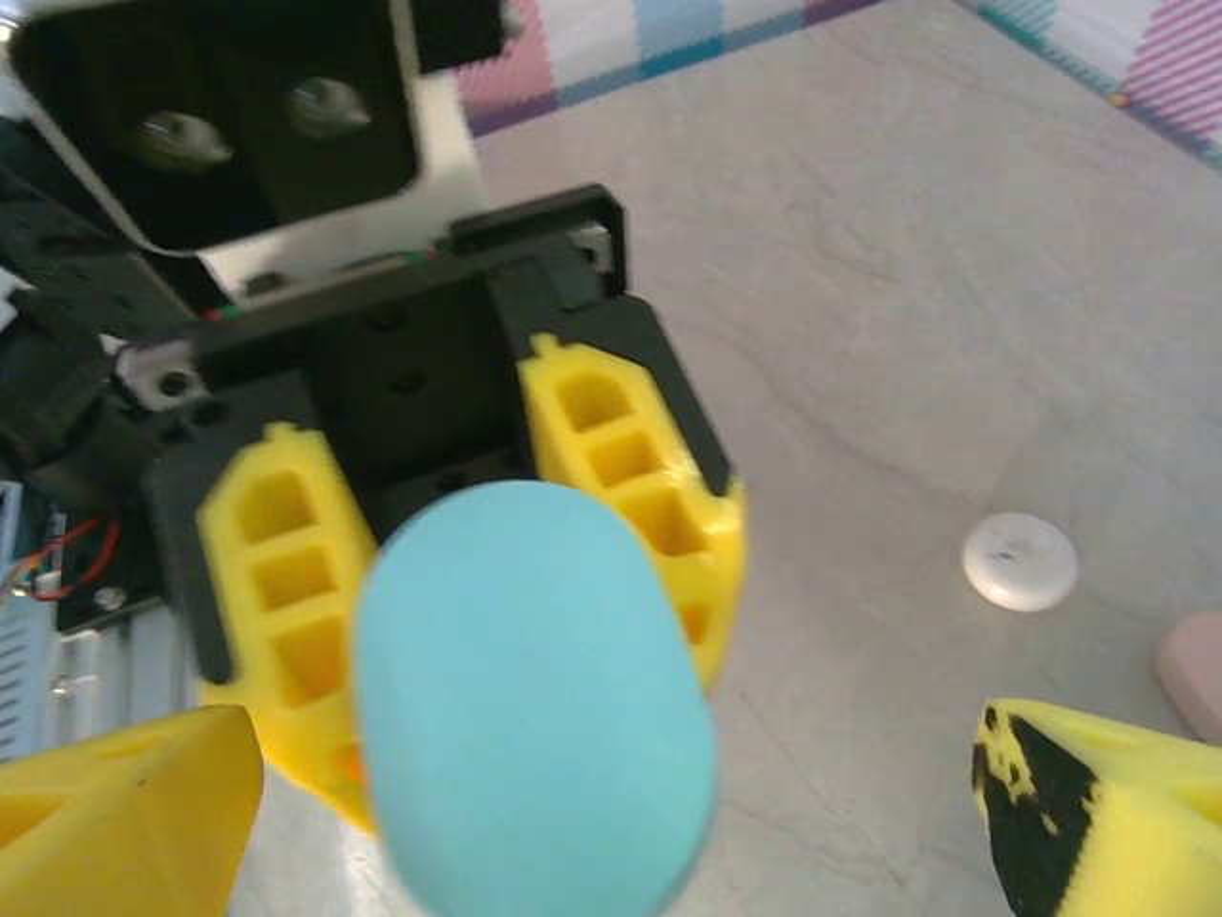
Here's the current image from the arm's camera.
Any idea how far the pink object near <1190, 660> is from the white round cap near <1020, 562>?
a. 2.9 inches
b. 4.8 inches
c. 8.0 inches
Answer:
a. 2.9 inches
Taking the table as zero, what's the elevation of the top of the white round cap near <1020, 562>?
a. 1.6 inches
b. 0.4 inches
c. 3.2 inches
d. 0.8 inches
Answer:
d. 0.8 inches
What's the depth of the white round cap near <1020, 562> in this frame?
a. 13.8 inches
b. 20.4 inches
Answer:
a. 13.8 inches
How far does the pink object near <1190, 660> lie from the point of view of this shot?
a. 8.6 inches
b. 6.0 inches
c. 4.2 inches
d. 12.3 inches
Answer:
d. 12.3 inches
